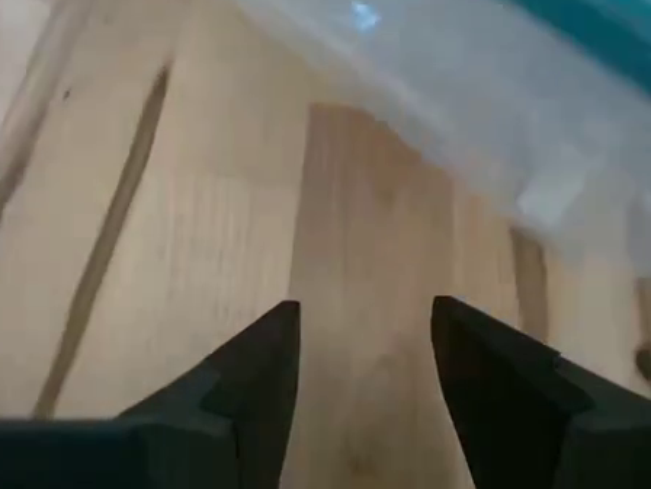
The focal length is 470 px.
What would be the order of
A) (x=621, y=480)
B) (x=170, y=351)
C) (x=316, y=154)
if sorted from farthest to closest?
(x=316, y=154) → (x=170, y=351) → (x=621, y=480)

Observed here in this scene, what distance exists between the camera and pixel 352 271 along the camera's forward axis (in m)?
0.122

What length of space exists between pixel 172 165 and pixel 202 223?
20 mm

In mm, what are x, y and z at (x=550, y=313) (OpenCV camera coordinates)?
(58, 18, 121)

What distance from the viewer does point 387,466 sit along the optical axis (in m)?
0.106

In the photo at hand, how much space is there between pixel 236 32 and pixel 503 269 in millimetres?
109

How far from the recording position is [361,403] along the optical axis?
0.110 m

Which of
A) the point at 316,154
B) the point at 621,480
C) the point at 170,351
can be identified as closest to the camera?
the point at 621,480

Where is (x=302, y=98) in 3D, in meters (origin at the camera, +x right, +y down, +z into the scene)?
(-0.007, -0.044, 0.142)

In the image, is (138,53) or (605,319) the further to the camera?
(138,53)

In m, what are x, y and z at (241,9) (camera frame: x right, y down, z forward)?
(-0.027, -0.077, 0.153)

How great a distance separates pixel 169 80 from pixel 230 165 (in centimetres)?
3.5

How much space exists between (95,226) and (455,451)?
0.105 m

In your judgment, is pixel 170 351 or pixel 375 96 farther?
pixel 375 96

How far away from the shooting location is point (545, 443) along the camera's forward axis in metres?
0.063

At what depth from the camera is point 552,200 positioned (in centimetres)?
13.4

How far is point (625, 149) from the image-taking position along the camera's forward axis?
142 millimetres

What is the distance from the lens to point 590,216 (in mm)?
133

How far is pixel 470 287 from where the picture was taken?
0.403 feet

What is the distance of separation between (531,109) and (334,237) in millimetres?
76

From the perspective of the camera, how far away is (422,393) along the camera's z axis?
112mm

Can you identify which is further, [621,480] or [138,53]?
[138,53]
